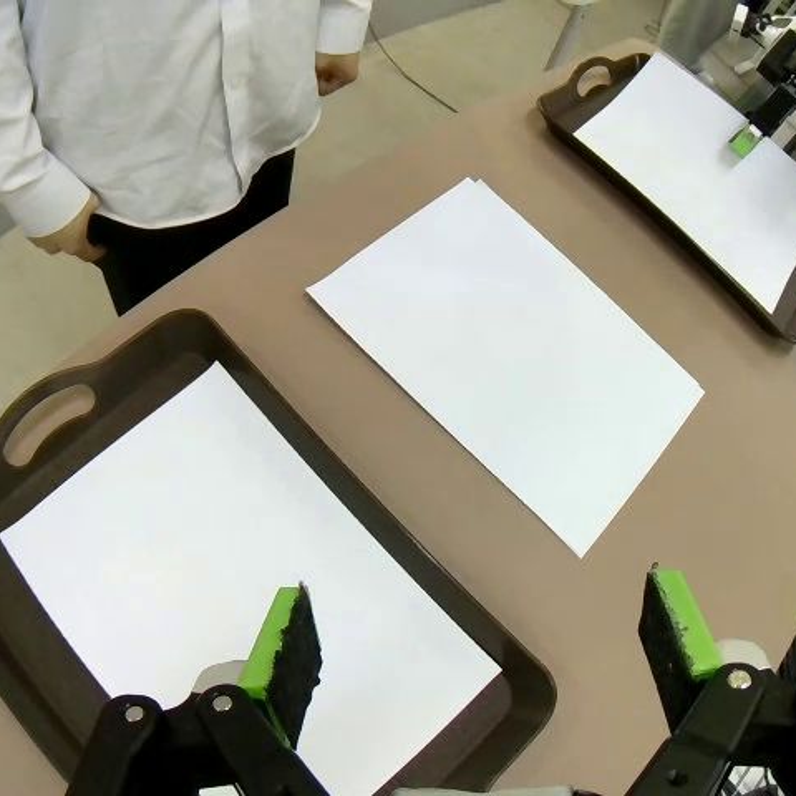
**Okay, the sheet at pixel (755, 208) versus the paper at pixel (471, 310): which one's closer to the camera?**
The paper

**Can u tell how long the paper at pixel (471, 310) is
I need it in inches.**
Approx. 12 inches

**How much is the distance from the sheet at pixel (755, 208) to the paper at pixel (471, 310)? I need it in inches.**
Approx. 17 inches

